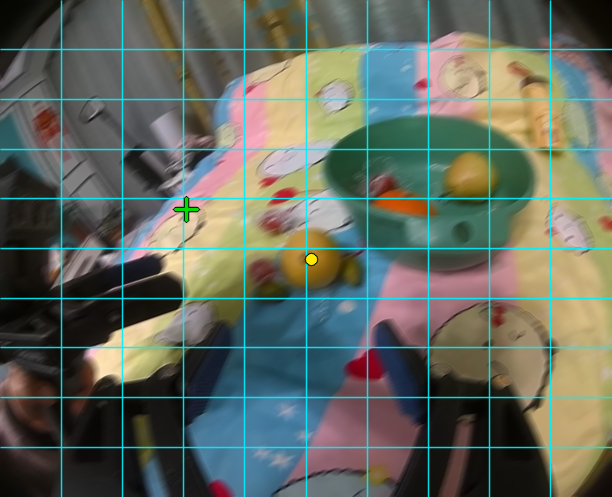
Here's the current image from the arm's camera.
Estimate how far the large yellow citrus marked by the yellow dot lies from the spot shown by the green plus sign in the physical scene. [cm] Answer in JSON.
{"answer_cm": 38.6}
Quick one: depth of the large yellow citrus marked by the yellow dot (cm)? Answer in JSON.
{"answer_cm": 18.0}
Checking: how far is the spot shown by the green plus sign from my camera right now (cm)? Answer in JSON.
{"answer_cm": 44.9}
